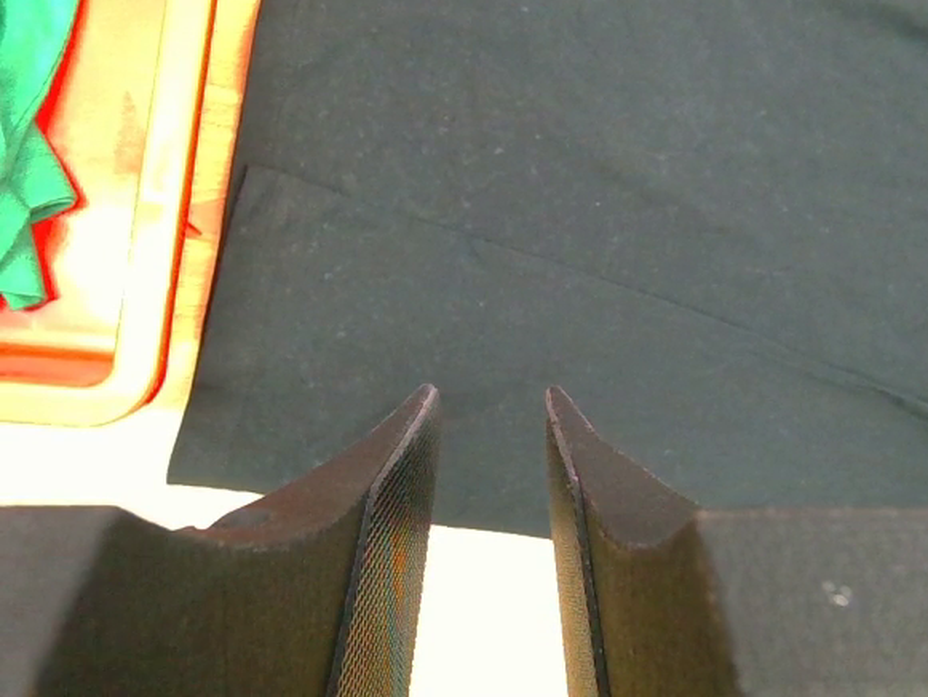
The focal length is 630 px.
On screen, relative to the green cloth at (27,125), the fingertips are lower.
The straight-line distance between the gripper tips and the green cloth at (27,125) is 9.1 in.
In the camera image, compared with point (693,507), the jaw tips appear higher.
